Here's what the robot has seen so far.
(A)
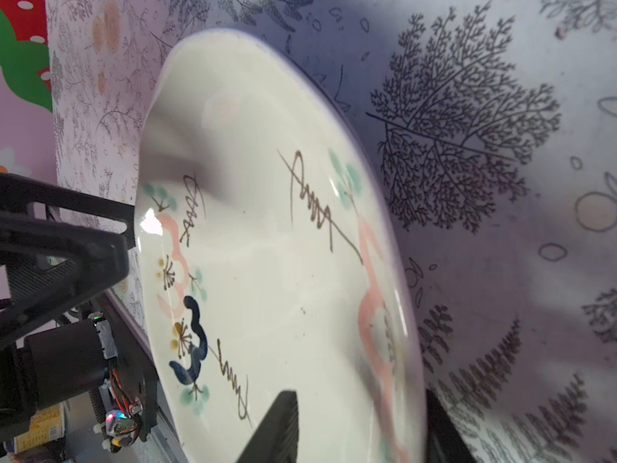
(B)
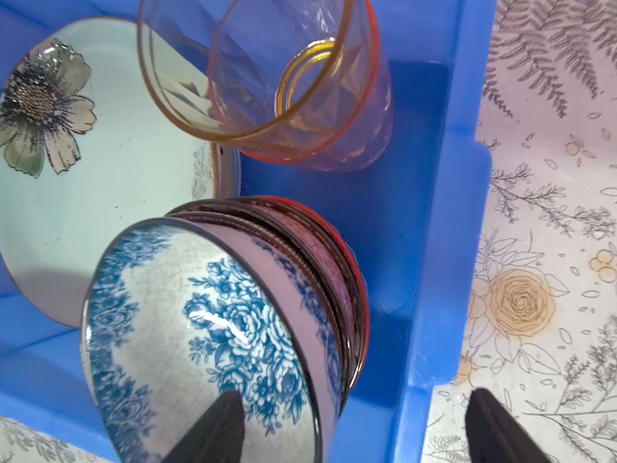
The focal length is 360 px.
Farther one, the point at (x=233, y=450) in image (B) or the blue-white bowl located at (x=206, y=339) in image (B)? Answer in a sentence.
Comparing how far the point at (x=233, y=450) in image (B) and the blue-white bowl located at (x=206, y=339) in image (B) are from the camera, the farther is the blue-white bowl located at (x=206, y=339) in image (B).
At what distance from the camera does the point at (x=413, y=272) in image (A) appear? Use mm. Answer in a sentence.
The camera sees the point at (x=413, y=272) in image (A) at a depth of 119 mm.
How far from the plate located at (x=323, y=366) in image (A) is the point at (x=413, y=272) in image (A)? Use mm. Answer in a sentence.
Going straight from the point at (x=413, y=272) in image (A) to the plate located at (x=323, y=366) in image (A) covers 52 mm.
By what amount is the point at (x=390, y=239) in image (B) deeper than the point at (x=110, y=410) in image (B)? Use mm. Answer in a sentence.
The point at (x=390, y=239) in image (B) is more remote from the camera than the point at (x=110, y=410) in image (B) by 57 mm.
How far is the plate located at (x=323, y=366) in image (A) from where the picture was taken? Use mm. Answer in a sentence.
The z-distance from the camera to the plate located at (x=323, y=366) in image (A) is 142 mm.
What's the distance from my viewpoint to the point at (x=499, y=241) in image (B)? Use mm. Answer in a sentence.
From the look of it, the point at (x=499, y=241) in image (B) is 211 mm from the camera.
